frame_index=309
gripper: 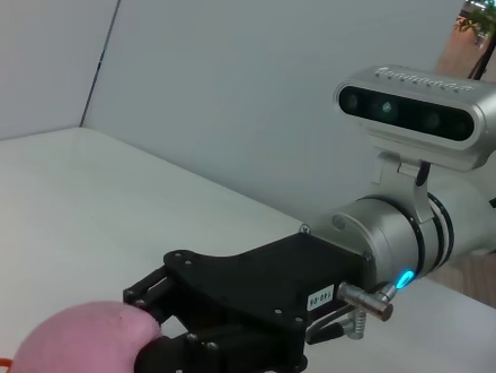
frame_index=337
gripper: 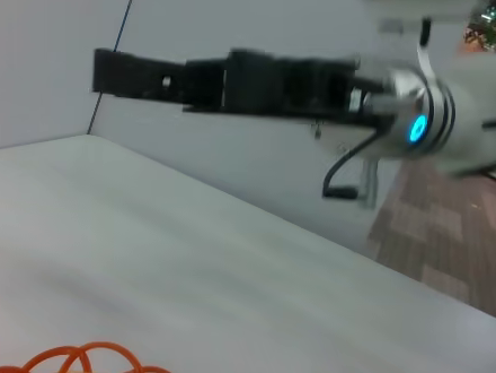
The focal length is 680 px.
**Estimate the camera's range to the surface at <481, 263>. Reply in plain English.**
Looks like 324.6 cm.

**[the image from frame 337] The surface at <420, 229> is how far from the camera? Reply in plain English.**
About 343.4 cm.

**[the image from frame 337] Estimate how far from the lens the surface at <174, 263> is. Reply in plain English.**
Its depth is about 59.2 cm.

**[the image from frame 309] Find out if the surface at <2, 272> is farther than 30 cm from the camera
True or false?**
true

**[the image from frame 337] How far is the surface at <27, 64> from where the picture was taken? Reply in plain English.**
About 67.5 cm.

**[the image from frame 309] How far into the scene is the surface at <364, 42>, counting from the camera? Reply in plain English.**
Roughly 78.4 cm from the viewpoint.

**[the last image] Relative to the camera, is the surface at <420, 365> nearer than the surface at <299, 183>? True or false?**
true

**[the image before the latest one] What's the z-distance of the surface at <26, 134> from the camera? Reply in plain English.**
It's about 76.1 cm away.

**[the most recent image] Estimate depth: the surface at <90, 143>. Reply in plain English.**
84.0 cm from the camera.

